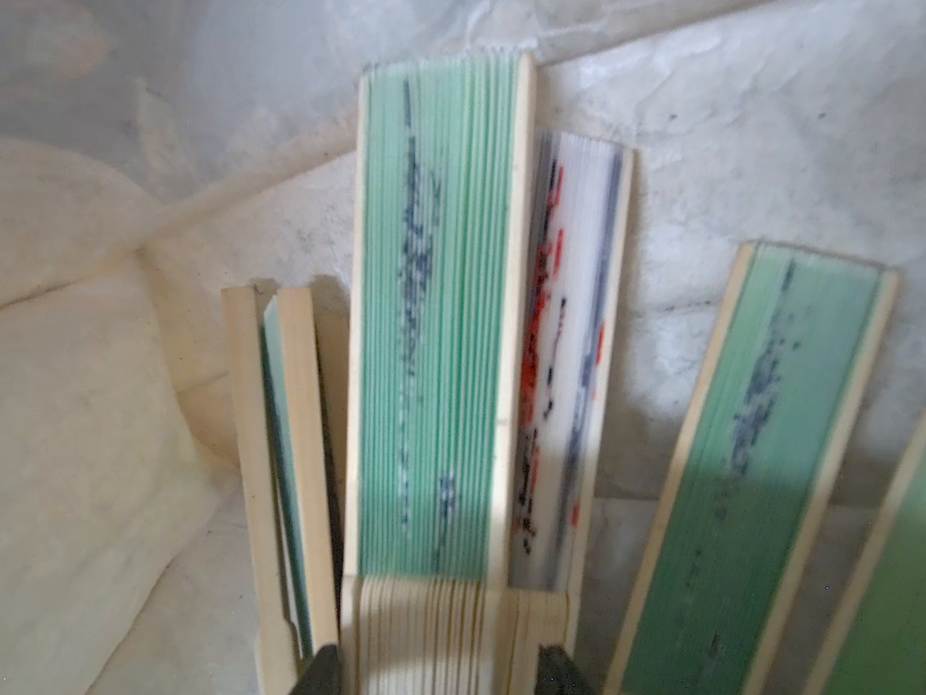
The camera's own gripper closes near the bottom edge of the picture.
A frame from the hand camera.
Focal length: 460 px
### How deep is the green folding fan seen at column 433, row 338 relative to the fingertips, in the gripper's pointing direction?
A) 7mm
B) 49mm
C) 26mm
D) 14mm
C

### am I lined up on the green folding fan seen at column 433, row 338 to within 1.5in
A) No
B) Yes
A

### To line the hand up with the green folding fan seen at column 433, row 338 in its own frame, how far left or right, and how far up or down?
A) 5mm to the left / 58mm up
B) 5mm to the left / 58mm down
A

